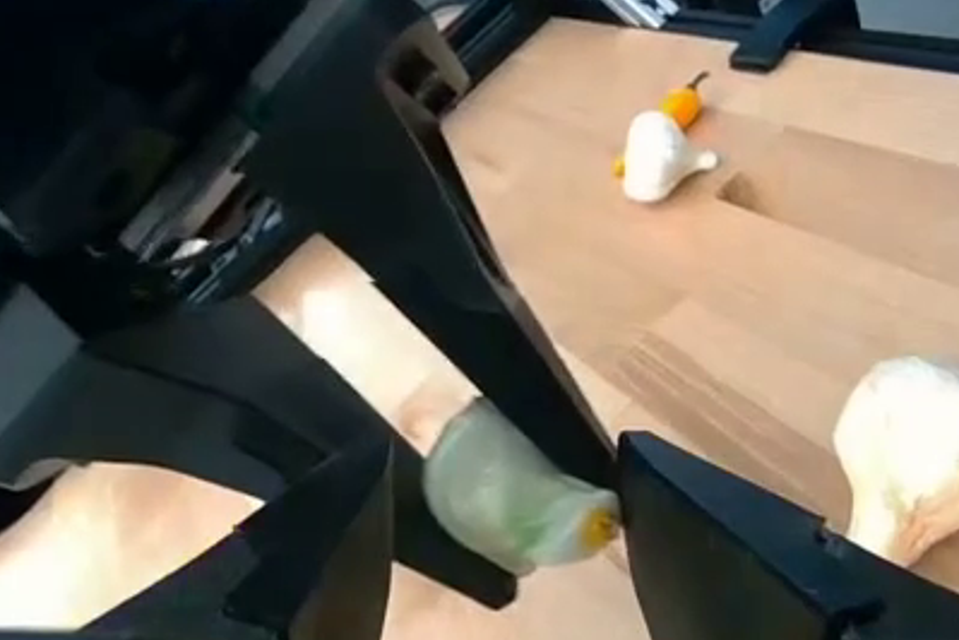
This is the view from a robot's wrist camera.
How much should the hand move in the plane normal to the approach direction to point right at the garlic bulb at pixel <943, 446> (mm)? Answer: right by 106 mm; down by 30 mm
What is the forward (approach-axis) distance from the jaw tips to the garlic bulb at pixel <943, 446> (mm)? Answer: 64 mm
